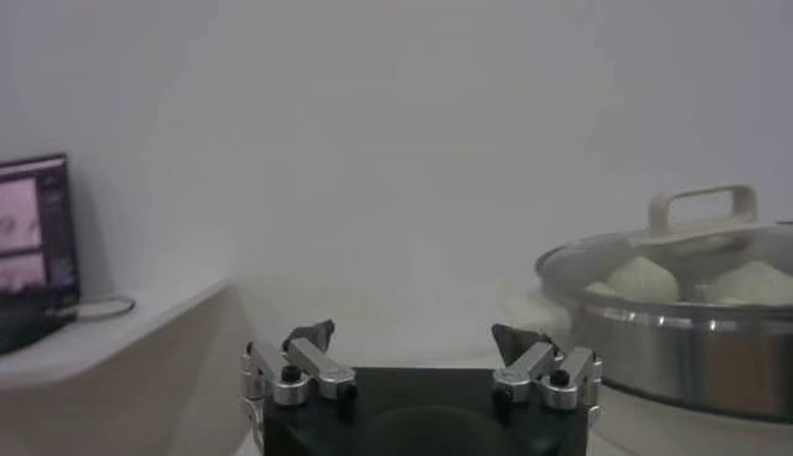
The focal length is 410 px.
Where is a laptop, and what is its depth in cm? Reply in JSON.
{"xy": [40, 278], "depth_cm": 69.7}
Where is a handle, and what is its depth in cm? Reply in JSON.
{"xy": [664, 233], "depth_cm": 35.7}
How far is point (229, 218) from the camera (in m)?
0.720
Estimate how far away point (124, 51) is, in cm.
69.6
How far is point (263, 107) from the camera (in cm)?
69.5
